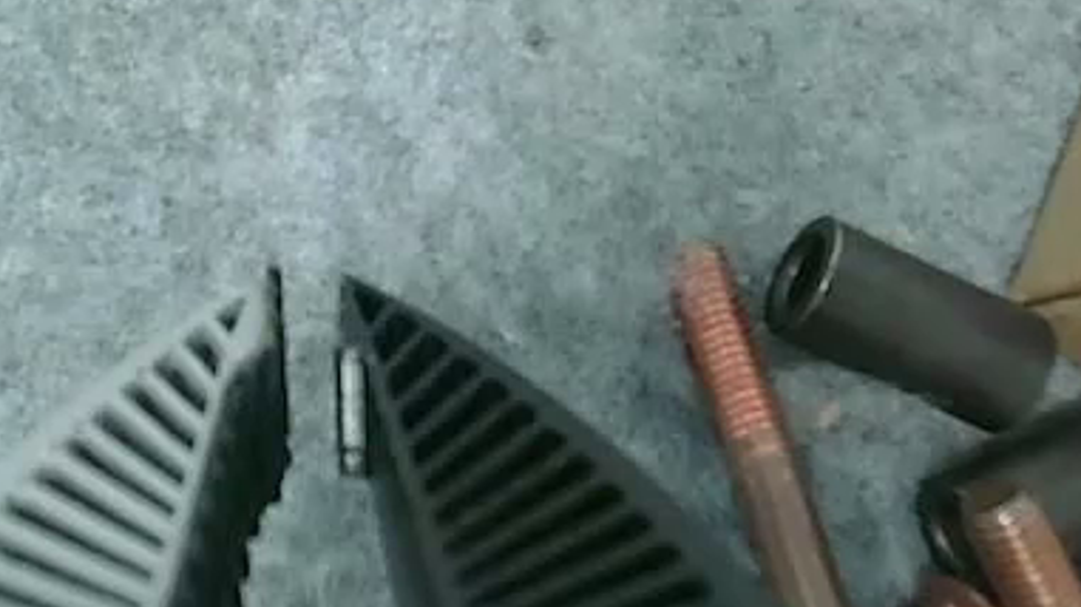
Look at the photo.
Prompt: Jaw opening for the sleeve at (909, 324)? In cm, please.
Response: 1.6 cm

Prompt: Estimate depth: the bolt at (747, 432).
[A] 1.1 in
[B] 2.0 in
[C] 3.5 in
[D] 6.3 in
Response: D

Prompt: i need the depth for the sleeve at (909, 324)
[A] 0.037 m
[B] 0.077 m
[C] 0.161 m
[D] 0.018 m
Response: C

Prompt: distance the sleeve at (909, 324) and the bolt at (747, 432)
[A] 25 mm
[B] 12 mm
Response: A

